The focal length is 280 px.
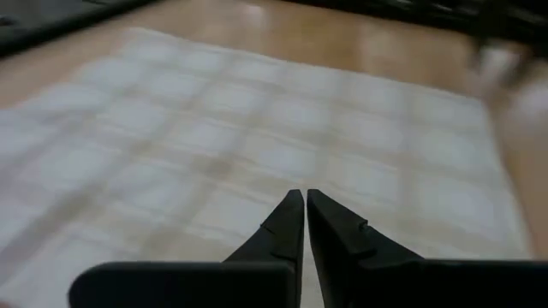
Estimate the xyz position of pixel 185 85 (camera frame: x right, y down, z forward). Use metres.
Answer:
(-0.113, -0.089, 0.345)

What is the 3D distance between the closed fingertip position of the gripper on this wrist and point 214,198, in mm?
128

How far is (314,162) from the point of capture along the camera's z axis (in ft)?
0.853

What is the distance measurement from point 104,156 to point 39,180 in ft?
0.165

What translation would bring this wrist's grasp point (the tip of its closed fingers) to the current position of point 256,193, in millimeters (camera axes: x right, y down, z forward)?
(-27, 11, 119)

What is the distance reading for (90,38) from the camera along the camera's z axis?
0.432m

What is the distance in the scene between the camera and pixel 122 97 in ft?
1.042

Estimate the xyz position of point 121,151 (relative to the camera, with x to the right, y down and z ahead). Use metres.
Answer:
(-0.144, -0.006, 0.255)

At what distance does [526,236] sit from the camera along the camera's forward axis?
217mm

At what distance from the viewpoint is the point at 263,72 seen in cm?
38.2

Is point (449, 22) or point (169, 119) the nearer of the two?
point (169, 119)

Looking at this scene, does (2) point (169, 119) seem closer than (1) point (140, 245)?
No

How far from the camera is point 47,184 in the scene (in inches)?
8.82

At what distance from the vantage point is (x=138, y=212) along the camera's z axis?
209 mm

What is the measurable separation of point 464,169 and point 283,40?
1.106 ft

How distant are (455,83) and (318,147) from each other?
0.888ft

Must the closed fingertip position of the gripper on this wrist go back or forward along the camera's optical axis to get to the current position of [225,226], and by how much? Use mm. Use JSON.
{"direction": "forward", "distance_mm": 96}

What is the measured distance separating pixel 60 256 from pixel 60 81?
25.2 centimetres

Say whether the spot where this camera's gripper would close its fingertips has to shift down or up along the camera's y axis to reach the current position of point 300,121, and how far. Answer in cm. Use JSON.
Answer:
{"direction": "up", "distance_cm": 5.8}

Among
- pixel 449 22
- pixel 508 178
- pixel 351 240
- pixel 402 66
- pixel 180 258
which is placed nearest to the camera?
pixel 351 240

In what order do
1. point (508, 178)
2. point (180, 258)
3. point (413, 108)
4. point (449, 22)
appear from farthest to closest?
point (449, 22)
point (413, 108)
point (508, 178)
point (180, 258)

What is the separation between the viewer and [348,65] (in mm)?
416

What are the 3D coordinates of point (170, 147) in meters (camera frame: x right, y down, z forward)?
(-0.100, -0.010, 0.263)

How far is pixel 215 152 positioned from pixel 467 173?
243mm

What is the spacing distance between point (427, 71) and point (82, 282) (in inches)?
19.20

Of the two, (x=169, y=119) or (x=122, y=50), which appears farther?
(x=122, y=50)

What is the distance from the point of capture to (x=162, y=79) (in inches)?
13.84
